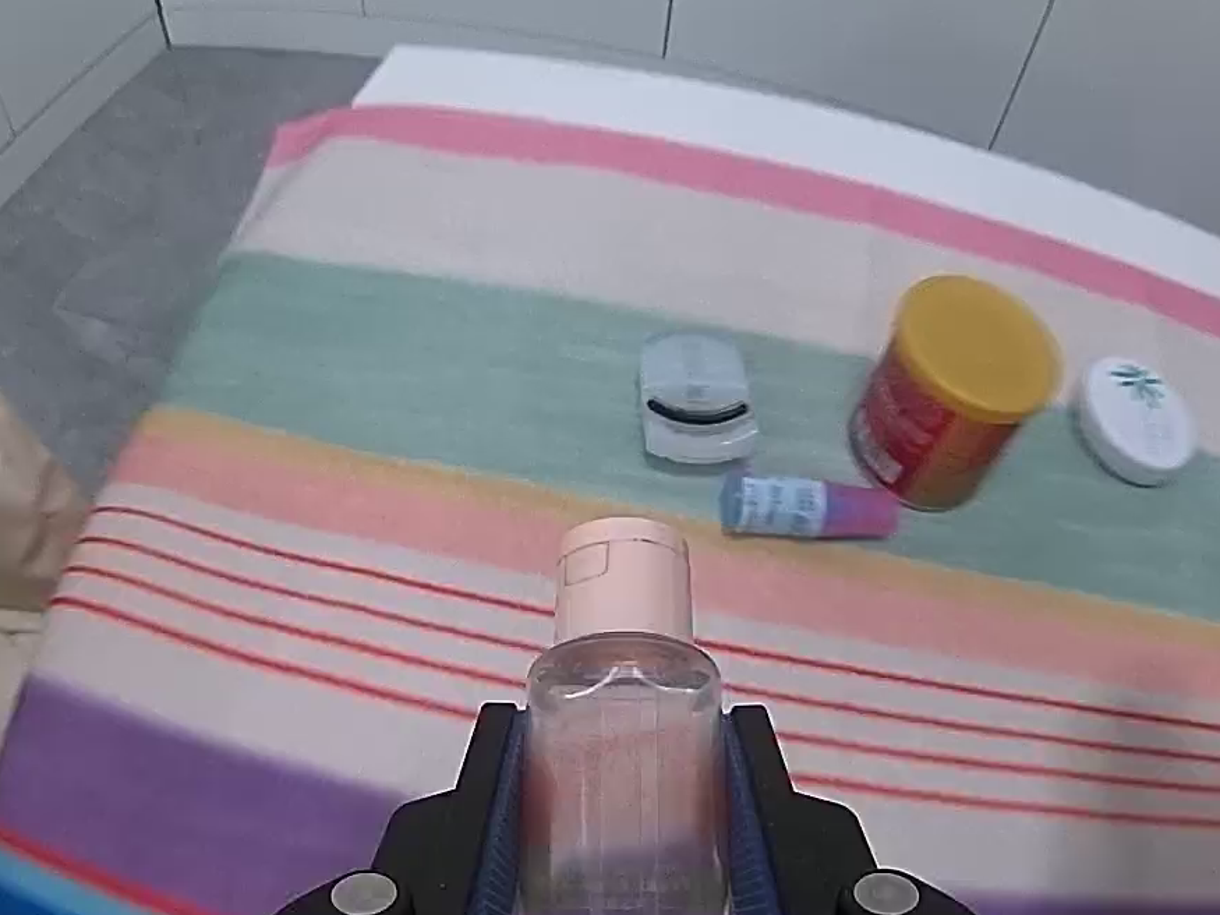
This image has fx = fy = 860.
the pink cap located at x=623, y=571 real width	0.019m
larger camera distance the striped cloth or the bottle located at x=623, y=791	the striped cloth
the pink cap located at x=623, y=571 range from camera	0.122m
